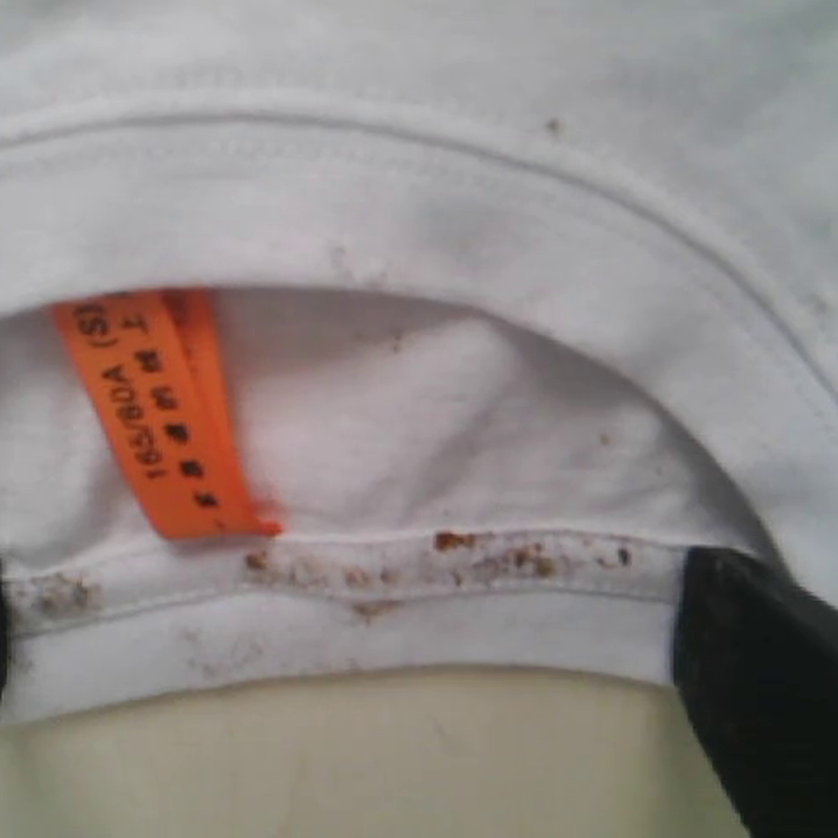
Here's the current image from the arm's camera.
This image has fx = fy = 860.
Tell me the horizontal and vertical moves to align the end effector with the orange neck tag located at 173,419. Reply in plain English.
Needs 21 millimeters left and 31 millimeters up to point at the orange neck tag located at 173,419.
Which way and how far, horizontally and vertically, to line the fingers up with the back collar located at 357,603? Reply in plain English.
1 millimeter right and 3 millimeters up, then it's aligned.
